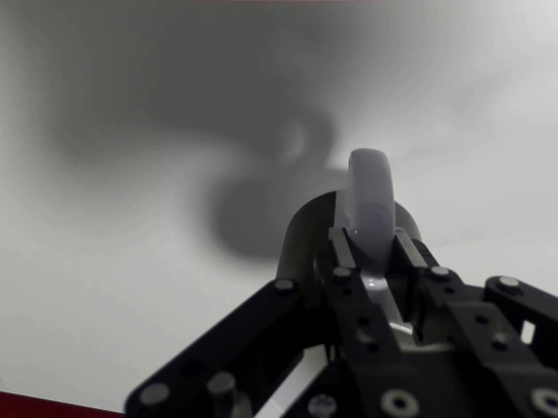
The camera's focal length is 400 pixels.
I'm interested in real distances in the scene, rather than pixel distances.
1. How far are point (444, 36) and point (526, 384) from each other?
Approximately 0.183 metres.
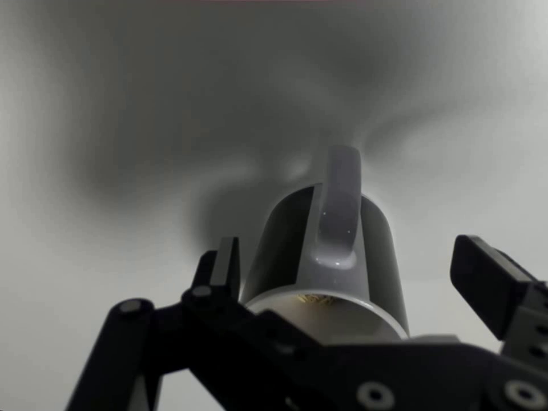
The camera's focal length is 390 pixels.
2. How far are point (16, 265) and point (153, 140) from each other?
Approximately 0.199 metres.
